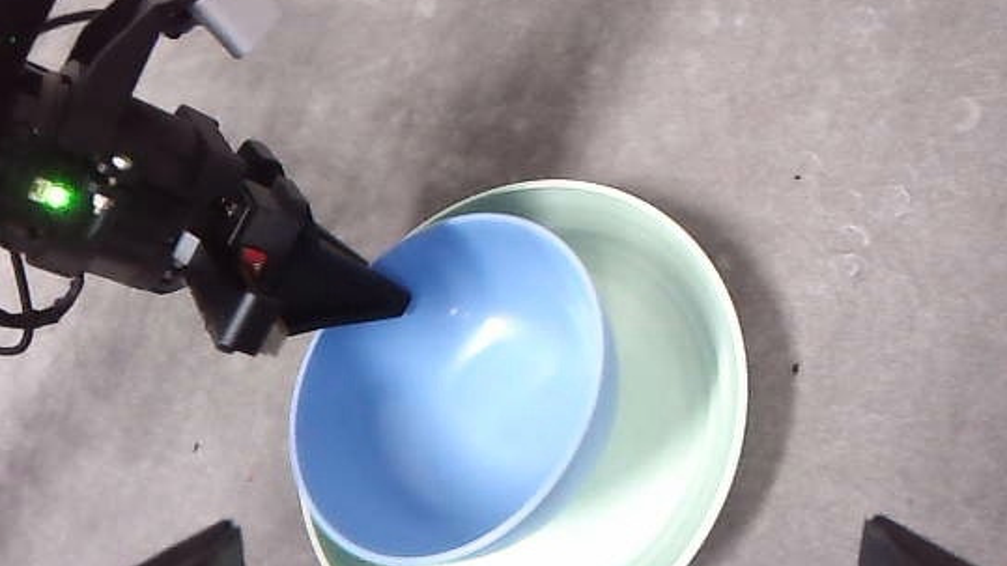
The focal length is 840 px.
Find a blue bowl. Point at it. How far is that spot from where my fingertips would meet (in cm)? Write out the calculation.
Where the fingertips would meet: pixel (557, 545), depth ~ 12.3 cm
Blue bowl: pixel (451, 419), depth ~ 35.5 cm
Ahead = object depth - fingertip depth = 35.5 - 12.3 = 23.2 cm
Right of the fingertips ~ -4.3 cm
Down from the fingertips ~ 0.3 cm
Distance = sqrt(ahead**2 + right**2 + down**2) = sqrt(23.2**2 + (-4.3)**2 + 0.3**2) = 23.6 cm
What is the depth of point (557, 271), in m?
0.32
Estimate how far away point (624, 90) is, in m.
0.40
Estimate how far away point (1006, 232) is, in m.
0.30
